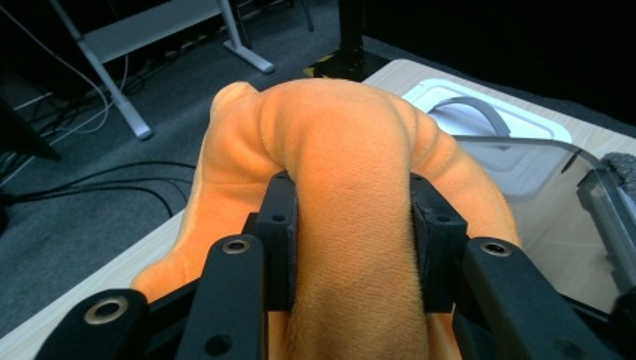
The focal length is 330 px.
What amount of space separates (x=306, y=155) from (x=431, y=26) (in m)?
1.39

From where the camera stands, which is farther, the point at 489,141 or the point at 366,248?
the point at 489,141

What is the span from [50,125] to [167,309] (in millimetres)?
2263

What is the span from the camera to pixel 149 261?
1.324 feet

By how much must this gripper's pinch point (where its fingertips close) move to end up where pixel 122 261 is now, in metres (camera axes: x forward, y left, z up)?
(0.295, 0.257, -0.096)

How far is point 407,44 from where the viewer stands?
145.8 cm

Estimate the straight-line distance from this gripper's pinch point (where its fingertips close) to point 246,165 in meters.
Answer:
0.04

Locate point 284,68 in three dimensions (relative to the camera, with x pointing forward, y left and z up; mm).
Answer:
(1900, 197, 654)

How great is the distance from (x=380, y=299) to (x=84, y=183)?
68.40 inches

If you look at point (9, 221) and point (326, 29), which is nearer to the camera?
point (9, 221)

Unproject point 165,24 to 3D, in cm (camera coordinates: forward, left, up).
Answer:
(179.0, 84.2, 86.2)

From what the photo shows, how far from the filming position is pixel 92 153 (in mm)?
1589

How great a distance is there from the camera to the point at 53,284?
3.730 ft

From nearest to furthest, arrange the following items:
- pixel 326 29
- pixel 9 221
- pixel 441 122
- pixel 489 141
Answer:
pixel 489 141
pixel 441 122
pixel 9 221
pixel 326 29

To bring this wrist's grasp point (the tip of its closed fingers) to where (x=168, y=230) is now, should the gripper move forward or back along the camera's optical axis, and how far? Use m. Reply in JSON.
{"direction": "forward", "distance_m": 0.319}

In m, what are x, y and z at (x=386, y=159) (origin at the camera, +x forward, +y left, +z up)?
(0.089, -0.019, 0.006)

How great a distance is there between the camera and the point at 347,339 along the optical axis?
79 millimetres

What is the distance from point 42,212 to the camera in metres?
1.37

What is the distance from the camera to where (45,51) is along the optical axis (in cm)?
165.7

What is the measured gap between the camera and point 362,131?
93mm

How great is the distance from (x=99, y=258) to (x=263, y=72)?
1239mm

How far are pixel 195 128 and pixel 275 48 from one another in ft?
2.64

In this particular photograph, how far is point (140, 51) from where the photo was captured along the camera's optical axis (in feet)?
6.64

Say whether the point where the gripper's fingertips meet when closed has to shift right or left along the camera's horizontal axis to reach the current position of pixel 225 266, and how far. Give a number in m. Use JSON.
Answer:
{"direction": "left", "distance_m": 0.028}

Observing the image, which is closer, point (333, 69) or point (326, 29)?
point (333, 69)

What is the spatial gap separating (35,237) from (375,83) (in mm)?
1467

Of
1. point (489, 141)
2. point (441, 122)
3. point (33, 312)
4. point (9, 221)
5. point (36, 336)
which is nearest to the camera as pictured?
point (489, 141)
